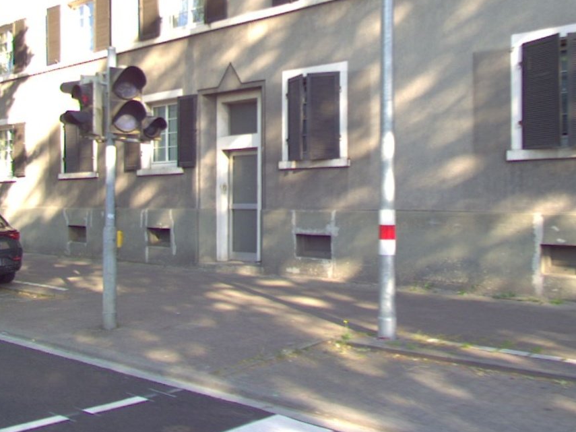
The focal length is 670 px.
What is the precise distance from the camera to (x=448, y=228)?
10015 mm

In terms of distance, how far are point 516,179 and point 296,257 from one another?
4123 mm

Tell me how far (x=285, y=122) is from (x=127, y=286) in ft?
13.0

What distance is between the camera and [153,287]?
11539mm

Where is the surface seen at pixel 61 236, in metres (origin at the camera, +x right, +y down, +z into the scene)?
(-5.67, 0.50, 16.77)

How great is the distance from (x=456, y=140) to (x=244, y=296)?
387cm

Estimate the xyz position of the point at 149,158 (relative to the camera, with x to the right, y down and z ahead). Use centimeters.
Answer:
(-308, -123, 1482)

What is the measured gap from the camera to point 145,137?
8.18 meters

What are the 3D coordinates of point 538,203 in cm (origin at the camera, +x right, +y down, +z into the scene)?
(341, -17, 922)

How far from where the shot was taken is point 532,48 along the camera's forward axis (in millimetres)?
9160

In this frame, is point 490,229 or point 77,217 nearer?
point 490,229

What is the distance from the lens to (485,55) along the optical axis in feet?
31.7

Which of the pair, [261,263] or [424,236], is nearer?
[424,236]

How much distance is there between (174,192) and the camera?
14.0 metres

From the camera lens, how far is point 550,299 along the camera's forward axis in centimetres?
903

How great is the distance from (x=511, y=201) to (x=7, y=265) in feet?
26.3

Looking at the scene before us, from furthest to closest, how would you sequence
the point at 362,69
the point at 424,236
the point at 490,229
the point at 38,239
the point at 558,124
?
the point at 38,239, the point at 362,69, the point at 424,236, the point at 490,229, the point at 558,124

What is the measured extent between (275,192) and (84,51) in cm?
729

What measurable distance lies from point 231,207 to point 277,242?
1917 millimetres

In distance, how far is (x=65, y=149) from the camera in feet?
54.6

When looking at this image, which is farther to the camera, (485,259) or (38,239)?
(38,239)

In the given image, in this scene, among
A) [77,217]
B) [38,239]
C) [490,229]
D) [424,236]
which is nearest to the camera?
[490,229]

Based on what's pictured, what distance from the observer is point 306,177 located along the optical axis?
1178 centimetres
